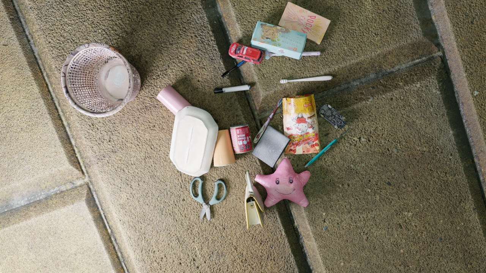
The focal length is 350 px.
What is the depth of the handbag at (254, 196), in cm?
118.7
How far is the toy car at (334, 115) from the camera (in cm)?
120.5
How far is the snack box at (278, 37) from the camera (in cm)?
116.3
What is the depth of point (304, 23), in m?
1.162
